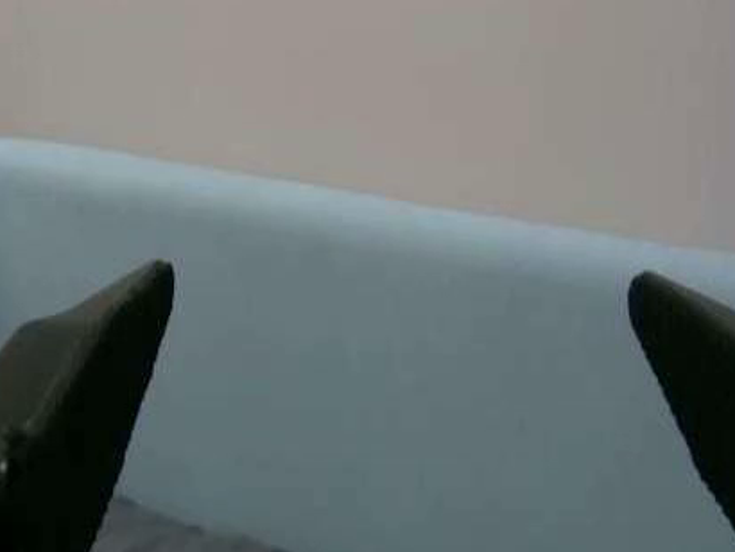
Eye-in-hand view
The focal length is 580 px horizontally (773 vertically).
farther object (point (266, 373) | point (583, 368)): point (266, 373)
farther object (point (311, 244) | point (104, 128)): point (104, 128)
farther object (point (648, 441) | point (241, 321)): point (241, 321)
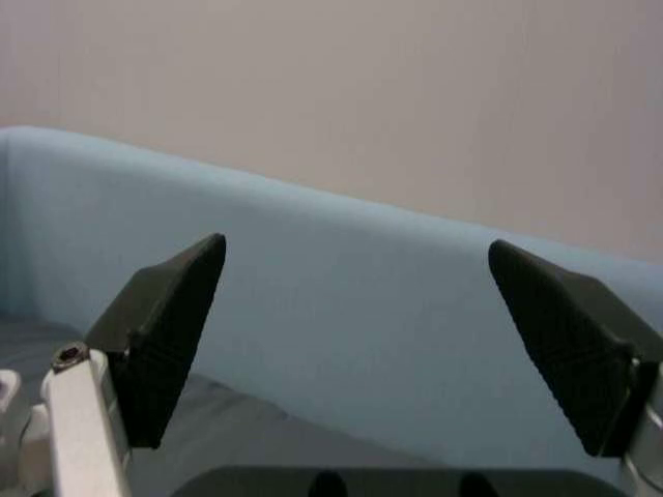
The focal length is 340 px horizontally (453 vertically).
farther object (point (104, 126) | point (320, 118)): point (104, 126)
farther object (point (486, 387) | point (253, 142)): point (253, 142)
